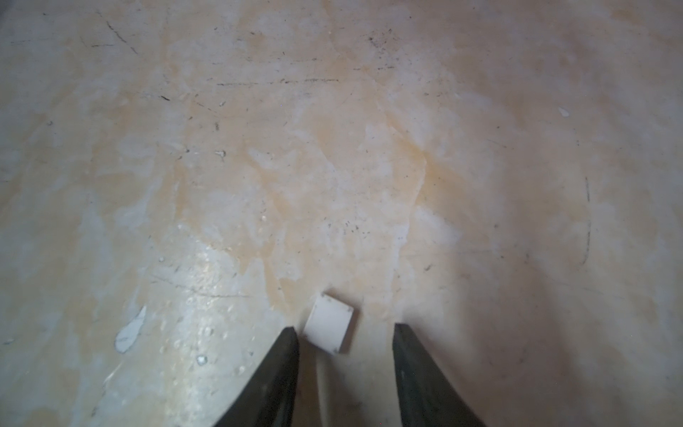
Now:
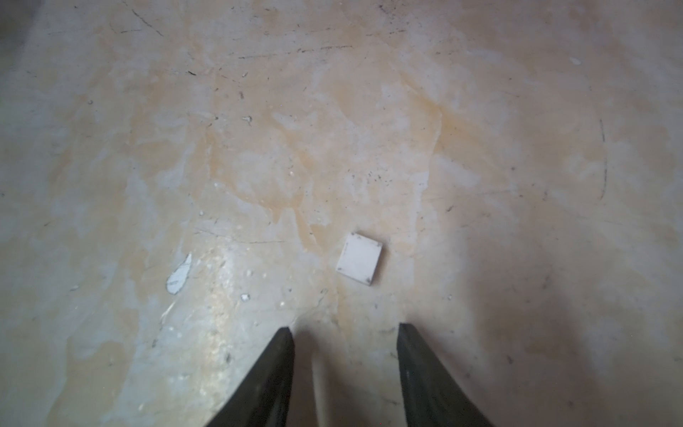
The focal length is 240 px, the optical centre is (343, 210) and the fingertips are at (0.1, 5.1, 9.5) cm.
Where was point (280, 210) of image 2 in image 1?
[248, 259]
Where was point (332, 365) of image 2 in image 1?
out of view
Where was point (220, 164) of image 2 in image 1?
[186, 204]
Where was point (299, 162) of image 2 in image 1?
[273, 205]
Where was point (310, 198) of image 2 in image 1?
[282, 248]
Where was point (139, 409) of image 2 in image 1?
out of view
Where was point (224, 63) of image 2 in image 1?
[201, 89]
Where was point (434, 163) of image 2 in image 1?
[415, 215]
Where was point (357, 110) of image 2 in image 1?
[338, 151]
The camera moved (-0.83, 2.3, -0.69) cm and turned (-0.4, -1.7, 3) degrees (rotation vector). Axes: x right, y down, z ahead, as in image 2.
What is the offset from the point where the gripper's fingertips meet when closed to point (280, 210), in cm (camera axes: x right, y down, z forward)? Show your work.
In image 1: (248, 259)
Lens distortion: small
Corrected for the turn = (248, 259) rotated by (0.4, 1.7, -3) degrees = (259, 261)
Disparity in y = 261 - 210 = 51 px
Pixels from centre = 261 - 210 = 51 px
Depth = (focal length × move down - pixels from centre × move ahead) / disparity = (240 × 2.3 - 51 × (-0.69)) / 51 = (552 - (-35.19)) / 51 = 587.19 / 51 = 11.5 cm
Right of the camera = (x - centre x) × depth / focal length = (280 - 343) × 11.5 / 240 = -3.0 cm
Down from the camera = (y - centre y) × depth / focal length = (210 - 210) × 11.5 / 240 = 0.0 cm
Offset = (right, down, depth) - fingertips = (-3.0, 0.0, 11.5) - (0.1, 5.1, 9.5) = (-3.1, -5.1, 2.0) cm
Between the fingers? no
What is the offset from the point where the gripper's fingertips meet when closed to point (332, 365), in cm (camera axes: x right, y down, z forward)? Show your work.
In image 1: out of view, so can't triangulate
Depth ≈ 9.8 cm
Right of the camera ≈ -0.5 cm
Down from the camera ≈ 5.9 cm
Offset = (right, down, depth) - fingertips = (-0.5, 5.9, 9.8) - (0.1, 5.1, 9.5) = (-0.6, 0.8, 0.3) cm
Between the fingers? yes
